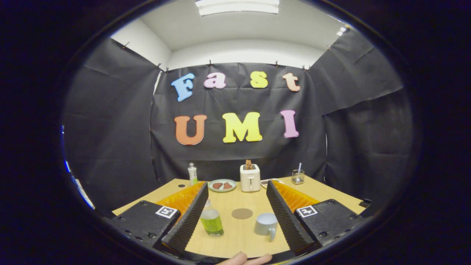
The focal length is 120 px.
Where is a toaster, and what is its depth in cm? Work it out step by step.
Position in the image: (249, 177)
Opposite edges: (240, 178), (260, 177)
Span in the image = sqrt((260 - 240)^2 + (178 - 177)^2) = 20 px
True span: about 12.0 cm
Distance = focal length * true span / span in the image = 120 * 12.0 / 20 = 72.0 cm
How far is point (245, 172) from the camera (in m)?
0.684
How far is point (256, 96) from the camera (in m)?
1.093
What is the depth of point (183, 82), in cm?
106.7
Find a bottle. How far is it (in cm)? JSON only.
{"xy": [212, 220], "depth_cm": 23.5}
